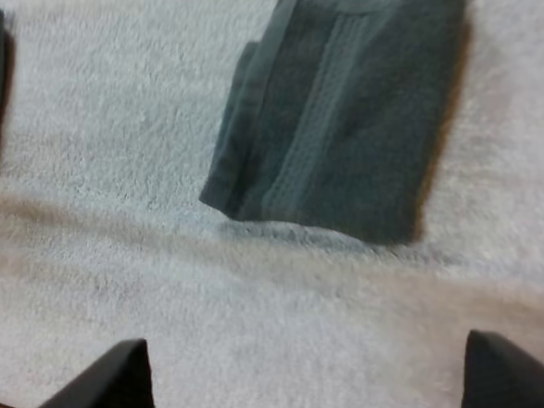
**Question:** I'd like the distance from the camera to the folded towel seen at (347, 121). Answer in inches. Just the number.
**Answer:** 14.3

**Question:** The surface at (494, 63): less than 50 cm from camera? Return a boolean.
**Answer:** True

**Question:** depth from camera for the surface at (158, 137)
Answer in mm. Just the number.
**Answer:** 425

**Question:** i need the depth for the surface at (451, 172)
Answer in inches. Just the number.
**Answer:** 13.2

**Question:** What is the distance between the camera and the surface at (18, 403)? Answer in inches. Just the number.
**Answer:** 16.8

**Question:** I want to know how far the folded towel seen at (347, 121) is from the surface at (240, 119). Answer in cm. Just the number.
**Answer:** 7.7

